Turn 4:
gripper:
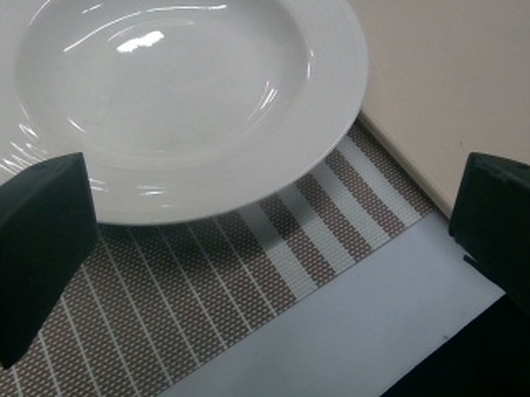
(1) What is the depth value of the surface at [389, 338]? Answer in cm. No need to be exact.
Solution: 16 cm
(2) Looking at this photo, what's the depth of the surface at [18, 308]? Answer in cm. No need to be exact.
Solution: 6 cm
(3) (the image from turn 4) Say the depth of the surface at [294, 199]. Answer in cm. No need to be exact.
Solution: 19 cm
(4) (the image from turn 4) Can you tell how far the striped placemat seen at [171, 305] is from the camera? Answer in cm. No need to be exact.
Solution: 16 cm
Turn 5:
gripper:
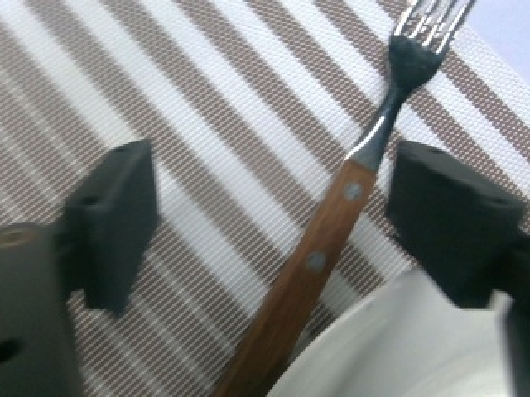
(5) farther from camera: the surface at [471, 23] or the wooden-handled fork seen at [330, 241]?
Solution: the surface at [471, 23]
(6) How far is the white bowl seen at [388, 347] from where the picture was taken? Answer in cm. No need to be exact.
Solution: 12 cm
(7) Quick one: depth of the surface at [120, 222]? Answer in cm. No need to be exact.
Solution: 8 cm
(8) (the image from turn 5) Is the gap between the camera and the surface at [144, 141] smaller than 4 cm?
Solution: no
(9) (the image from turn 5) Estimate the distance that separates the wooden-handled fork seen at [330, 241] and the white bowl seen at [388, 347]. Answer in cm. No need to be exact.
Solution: 4 cm
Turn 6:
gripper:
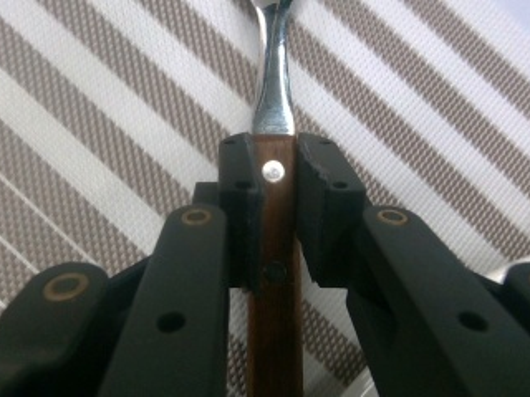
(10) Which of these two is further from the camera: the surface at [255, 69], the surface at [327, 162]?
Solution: the surface at [255, 69]
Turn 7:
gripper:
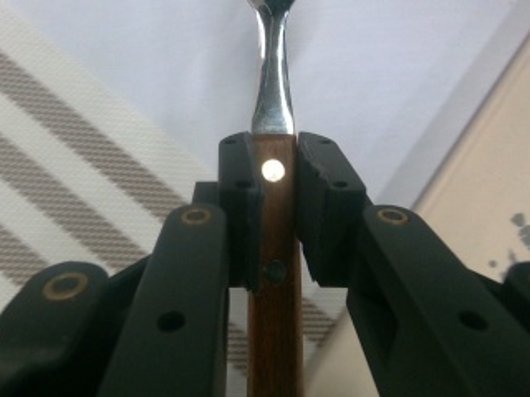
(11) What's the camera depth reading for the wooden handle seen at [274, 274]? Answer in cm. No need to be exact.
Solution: 10 cm
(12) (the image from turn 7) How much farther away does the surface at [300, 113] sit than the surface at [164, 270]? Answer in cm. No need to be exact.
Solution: 8 cm
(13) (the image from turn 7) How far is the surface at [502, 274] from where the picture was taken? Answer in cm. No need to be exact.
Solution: 15 cm
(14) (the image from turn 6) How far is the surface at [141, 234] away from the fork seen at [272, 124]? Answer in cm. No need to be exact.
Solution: 5 cm
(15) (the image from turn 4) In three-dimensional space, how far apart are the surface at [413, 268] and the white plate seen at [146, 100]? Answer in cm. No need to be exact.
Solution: 17 cm
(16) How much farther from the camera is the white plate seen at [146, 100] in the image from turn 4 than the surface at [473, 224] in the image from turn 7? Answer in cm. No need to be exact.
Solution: 5 cm
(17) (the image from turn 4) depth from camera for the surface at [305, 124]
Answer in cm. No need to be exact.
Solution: 17 cm
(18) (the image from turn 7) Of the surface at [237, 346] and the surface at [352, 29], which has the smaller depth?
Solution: the surface at [237, 346]
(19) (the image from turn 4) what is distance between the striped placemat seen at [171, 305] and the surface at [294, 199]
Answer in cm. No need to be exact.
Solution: 8 cm
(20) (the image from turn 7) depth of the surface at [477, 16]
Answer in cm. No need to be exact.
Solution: 18 cm
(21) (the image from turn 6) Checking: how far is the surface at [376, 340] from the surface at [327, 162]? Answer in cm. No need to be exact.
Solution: 4 cm
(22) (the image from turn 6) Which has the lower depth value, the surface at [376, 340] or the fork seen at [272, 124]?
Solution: the surface at [376, 340]
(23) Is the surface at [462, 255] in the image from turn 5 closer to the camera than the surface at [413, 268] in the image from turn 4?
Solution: yes
